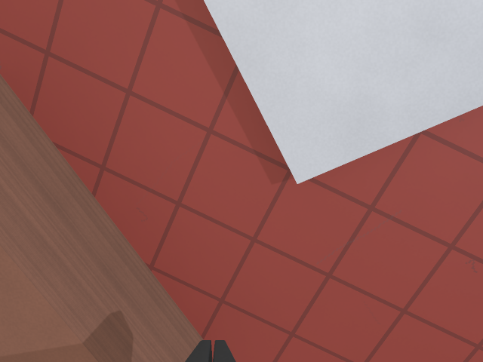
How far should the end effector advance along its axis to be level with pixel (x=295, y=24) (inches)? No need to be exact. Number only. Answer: 2
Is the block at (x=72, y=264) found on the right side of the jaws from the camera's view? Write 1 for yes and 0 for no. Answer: 0
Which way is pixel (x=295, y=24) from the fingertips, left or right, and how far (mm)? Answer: 21 right
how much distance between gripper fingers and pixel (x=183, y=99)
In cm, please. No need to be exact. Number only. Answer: 8
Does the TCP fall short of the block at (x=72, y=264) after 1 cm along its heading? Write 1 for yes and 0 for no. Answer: 1
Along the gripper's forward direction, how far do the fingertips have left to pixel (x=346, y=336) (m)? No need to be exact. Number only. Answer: 0.05
